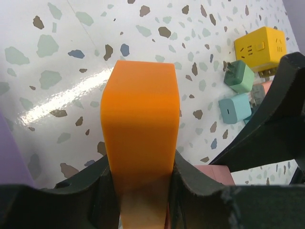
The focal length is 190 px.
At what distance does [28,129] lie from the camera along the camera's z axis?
0.17 meters

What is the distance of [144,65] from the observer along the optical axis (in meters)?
0.10

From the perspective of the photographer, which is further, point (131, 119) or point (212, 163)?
point (212, 163)

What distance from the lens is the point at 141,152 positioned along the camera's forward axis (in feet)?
0.27

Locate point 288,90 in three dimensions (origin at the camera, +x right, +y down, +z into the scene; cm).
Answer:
(8.9, -1.7, 12.4)

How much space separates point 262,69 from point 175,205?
35.1 cm

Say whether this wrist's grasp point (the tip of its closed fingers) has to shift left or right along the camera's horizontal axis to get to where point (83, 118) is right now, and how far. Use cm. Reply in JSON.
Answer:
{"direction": "left", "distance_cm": 6.7}

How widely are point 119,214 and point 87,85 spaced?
0.446 feet

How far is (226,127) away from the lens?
0.31m

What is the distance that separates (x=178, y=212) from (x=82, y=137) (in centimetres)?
14.4

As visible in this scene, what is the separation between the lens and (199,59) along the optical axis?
292 millimetres

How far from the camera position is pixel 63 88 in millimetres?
186

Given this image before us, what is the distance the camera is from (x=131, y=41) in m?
0.23

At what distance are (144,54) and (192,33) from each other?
0.10 metres

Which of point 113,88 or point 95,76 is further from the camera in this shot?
point 95,76

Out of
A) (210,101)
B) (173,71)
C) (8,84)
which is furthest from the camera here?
(210,101)

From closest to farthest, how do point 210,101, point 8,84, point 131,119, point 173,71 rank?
1. point 131,119
2. point 173,71
3. point 8,84
4. point 210,101

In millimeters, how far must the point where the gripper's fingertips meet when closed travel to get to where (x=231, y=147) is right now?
76

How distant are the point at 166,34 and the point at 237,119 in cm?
16.8

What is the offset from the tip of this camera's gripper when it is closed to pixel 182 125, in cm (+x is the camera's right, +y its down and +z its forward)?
(4.6, -1.1, 11.4)

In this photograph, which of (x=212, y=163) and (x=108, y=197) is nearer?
(x=108, y=197)

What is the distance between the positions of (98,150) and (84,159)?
1.7cm

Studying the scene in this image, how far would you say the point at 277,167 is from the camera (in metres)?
0.39

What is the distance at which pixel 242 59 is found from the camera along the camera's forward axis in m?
0.33

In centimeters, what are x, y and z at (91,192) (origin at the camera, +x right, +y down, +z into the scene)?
(-2.2, 2.6, 6.3)

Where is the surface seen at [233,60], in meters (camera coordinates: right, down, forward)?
(0.142, -0.102, 0.337)

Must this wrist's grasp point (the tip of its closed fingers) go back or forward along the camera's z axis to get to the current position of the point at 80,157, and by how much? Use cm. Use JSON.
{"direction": "forward", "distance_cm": 4.1}
